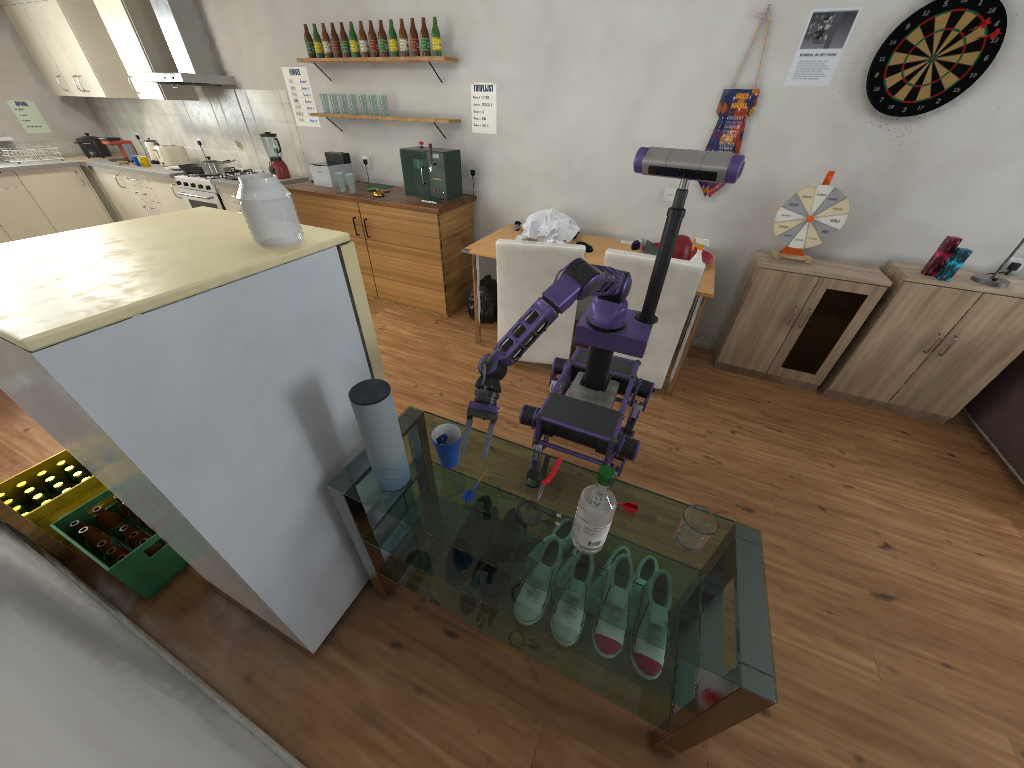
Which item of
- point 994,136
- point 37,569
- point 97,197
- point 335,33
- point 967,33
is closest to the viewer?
point 37,569

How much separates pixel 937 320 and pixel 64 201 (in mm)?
8010

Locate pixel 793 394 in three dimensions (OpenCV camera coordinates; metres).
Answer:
(1.965, 0.073, 2.518)

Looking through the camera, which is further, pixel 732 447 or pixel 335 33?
pixel 335 33

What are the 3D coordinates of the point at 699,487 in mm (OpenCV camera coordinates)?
(975, 538, 1877)

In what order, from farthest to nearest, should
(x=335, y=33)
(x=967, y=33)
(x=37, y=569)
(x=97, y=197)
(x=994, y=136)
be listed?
1. (x=97, y=197)
2. (x=335, y=33)
3. (x=994, y=136)
4. (x=967, y=33)
5. (x=37, y=569)

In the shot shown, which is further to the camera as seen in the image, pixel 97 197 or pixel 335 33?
pixel 97 197

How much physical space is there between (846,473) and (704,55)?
2482 mm

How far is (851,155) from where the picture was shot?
2.04 m

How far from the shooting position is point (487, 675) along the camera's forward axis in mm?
1237

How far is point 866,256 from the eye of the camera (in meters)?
2.25

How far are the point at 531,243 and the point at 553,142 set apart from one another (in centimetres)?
114.4

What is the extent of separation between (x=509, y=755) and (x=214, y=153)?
5.83 metres

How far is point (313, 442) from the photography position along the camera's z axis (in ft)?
3.27

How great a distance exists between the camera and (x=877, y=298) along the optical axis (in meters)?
2.10

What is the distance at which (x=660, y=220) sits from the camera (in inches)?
102.70

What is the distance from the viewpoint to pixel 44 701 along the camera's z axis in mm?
379

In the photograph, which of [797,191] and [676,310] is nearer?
[676,310]

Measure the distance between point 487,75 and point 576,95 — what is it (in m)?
0.68

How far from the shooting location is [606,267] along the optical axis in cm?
118.2

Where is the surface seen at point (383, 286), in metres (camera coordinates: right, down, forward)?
(-1.200, -0.911, 3.369)

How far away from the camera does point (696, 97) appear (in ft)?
7.13

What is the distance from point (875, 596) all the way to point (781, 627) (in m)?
0.47
